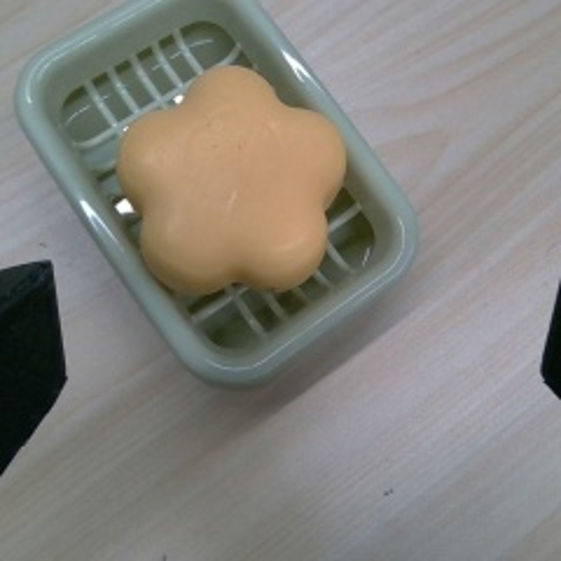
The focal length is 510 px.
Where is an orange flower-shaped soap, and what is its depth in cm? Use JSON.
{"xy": [230, 178], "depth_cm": 13.3}
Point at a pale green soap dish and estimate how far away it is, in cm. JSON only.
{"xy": [384, 223], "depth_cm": 15.5}
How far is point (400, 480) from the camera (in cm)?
17.4
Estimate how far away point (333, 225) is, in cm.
16.9
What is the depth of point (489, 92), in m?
0.201
